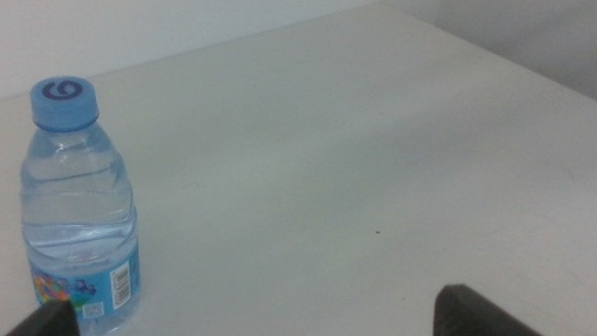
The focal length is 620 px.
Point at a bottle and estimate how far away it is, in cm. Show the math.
Position in the image: (80, 206)
Edges: (21, 208), (133, 201)
Apparent size = √((133 - 21)² + (208 - 201)²) = 112 px
Real size ≈ 6.0 cm
Distance = focal length × real size / apparent size = 620 × 6.0 / 112 = 33.2 cm
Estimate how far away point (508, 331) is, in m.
0.09
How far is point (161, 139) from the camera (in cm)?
58.0
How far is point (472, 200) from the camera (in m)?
0.53
